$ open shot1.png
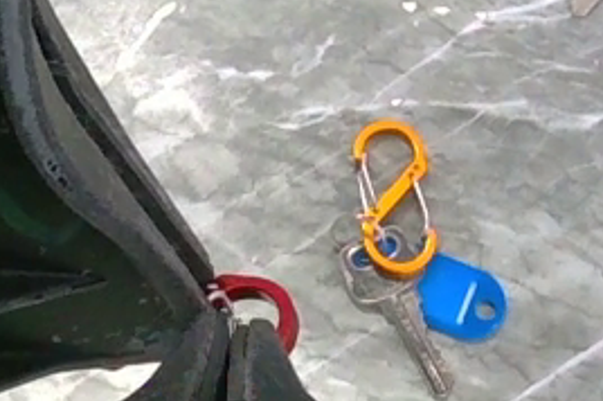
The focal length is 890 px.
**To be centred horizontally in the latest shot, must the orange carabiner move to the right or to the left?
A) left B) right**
A

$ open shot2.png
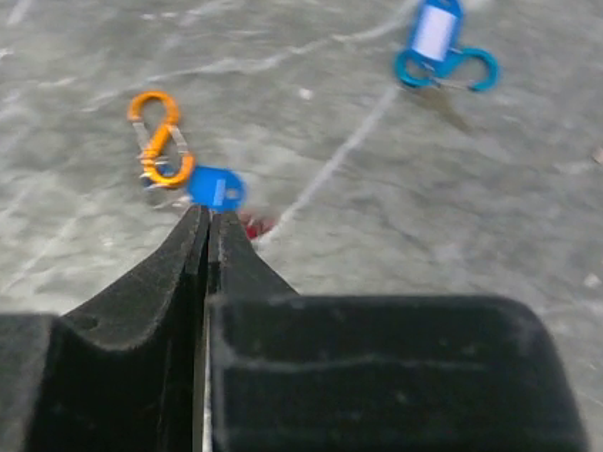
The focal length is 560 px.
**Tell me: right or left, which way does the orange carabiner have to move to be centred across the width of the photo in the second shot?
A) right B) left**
A

